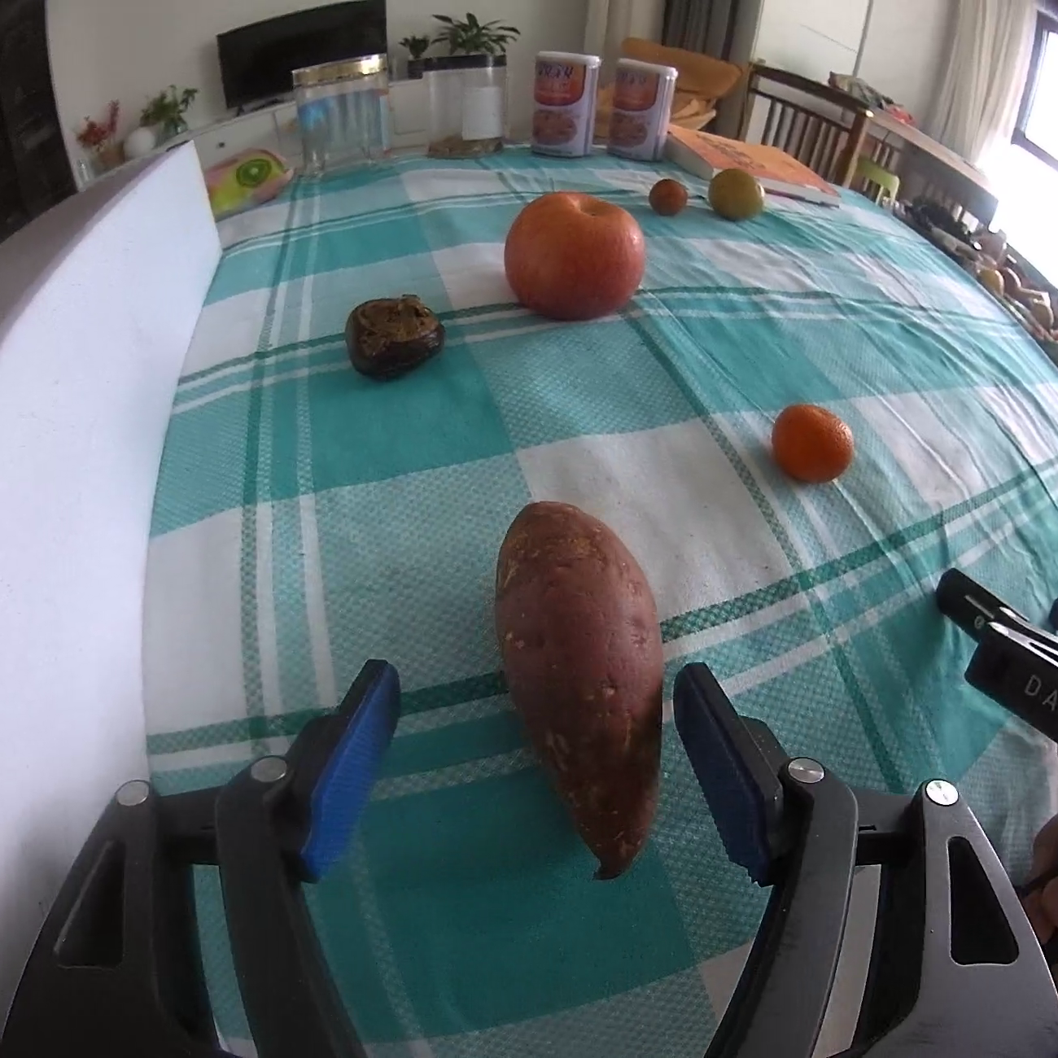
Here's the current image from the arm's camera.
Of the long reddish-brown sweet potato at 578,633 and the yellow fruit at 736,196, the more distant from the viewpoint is the yellow fruit.
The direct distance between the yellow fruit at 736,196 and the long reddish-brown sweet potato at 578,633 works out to sixteen inches.
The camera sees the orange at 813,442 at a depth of six inches.
